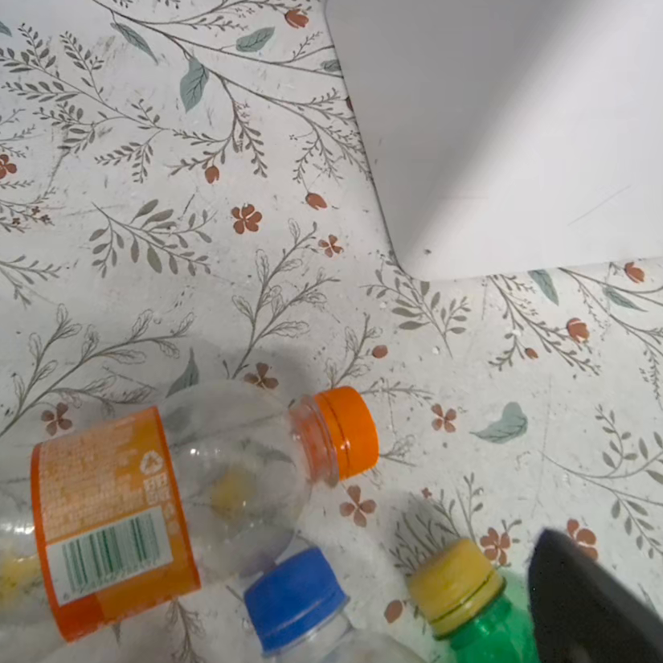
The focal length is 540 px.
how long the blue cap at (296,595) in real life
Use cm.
Probably 2.9 centimeters.
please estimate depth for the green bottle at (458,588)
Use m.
Somewhere near 0.188 meters.
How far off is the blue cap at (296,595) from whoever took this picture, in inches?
The blue cap at (296,595) sits about 6.7 inches away.
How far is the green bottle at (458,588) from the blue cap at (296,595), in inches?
About 2.4 inches, straight-line.
